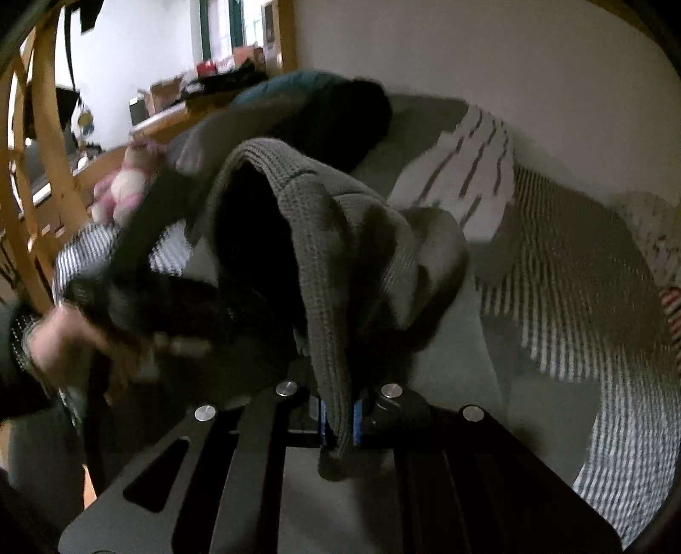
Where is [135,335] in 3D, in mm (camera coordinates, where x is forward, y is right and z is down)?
(120, -126, 33)

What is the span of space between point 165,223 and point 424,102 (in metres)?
0.88

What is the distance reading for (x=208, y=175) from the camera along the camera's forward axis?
43.9 centimetres

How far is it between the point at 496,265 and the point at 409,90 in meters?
0.94

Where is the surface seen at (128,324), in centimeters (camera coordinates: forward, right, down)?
(11.6, -12.8, 2.7)

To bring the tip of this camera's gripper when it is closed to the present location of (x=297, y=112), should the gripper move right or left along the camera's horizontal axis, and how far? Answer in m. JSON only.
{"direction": "left", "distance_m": 0.091}

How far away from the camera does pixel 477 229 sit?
1.171ft

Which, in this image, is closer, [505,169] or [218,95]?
[505,169]

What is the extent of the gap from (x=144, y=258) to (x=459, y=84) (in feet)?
3.71

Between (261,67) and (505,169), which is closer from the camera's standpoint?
(505,169)

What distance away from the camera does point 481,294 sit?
1.031 ft

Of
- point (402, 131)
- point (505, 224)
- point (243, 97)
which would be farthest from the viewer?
point (243, 97)

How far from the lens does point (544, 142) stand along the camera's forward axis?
0.68 metres

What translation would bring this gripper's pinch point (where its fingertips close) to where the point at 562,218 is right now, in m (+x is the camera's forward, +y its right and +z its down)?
(0.343, 0.539, -0.188)

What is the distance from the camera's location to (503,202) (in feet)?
1.17

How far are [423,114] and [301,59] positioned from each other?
91.6cm

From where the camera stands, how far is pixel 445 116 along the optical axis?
60.5 cm

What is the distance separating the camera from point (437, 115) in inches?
23.95

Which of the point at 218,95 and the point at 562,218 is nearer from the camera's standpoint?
the point at 562,218

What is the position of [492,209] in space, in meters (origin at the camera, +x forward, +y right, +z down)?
(0.353, 0.231, -0.109)

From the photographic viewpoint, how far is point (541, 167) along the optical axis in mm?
739

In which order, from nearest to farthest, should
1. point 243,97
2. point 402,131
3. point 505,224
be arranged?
point 505,224 → point 402,131 → point 243,97

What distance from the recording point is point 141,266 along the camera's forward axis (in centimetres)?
12.3

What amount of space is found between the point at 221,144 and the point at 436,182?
0.41m

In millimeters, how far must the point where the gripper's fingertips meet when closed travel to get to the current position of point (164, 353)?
117

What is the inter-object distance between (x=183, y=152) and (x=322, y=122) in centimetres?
33.4
